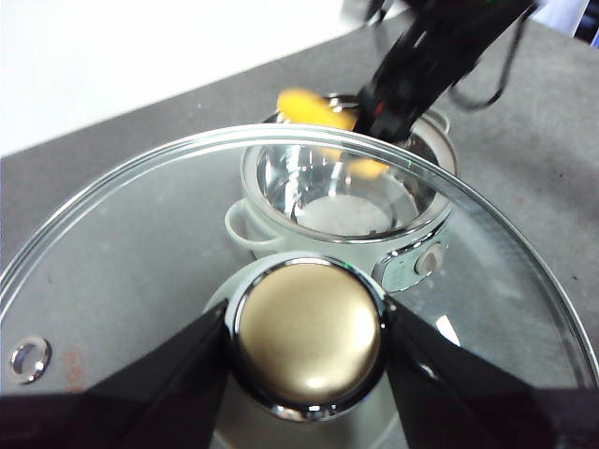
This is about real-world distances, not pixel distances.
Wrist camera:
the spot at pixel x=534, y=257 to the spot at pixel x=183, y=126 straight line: 66.2 cm
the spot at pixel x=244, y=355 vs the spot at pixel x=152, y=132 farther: the spot at pixel x=152, y=132
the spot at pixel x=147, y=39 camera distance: 70.5 cm
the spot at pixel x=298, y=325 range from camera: 11.0 cm
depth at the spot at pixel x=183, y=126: 73.5 cm
